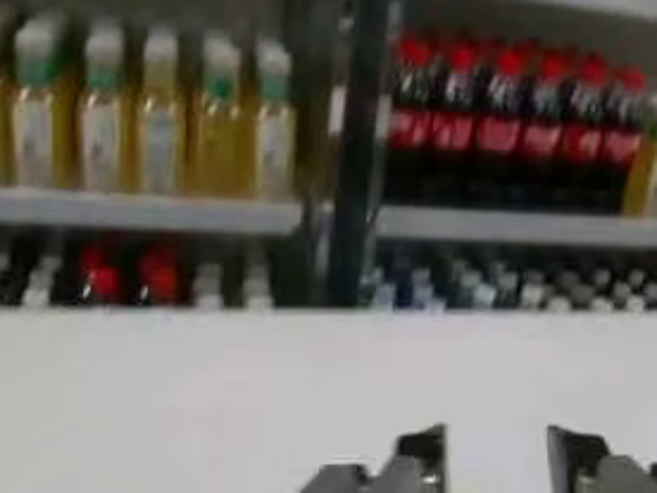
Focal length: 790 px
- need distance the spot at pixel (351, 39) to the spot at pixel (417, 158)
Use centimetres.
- Approximately 23.8 cm
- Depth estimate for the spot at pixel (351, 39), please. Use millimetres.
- Approximately 953 mm
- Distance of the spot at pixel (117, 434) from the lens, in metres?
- Approximately 0.442 m
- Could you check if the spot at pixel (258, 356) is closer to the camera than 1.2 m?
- Yes
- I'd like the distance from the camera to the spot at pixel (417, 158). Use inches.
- Approximately 44.5 in
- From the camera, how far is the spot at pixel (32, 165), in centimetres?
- Approximately 104.2 cm
